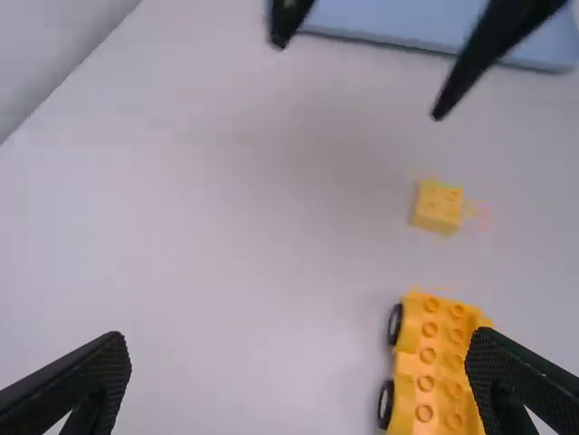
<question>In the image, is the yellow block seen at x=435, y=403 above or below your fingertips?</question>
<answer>Below</answer>
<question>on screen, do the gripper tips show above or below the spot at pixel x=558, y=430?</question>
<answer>Above</answer>
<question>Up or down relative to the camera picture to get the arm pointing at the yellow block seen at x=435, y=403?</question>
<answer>Down</answer>
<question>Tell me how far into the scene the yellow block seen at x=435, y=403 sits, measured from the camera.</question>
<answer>7.8 inches</answer>
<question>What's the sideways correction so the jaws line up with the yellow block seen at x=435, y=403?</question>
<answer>Right by 3.1 inches</answer>
